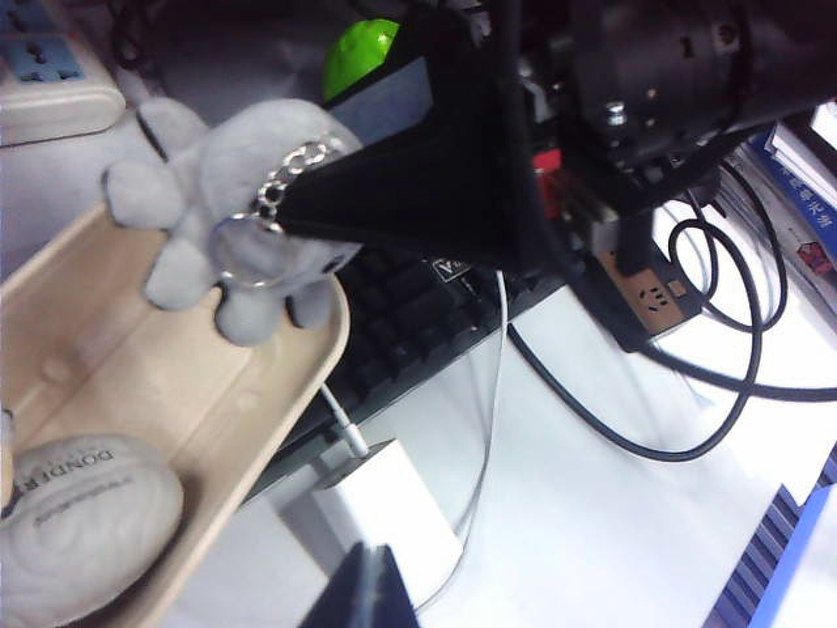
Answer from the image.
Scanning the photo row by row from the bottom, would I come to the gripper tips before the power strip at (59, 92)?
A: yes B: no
A
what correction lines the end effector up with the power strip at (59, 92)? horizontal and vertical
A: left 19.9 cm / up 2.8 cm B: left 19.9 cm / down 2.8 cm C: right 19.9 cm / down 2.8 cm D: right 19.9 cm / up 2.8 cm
A
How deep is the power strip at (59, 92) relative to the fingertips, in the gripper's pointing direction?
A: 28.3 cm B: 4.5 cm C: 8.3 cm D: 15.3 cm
A
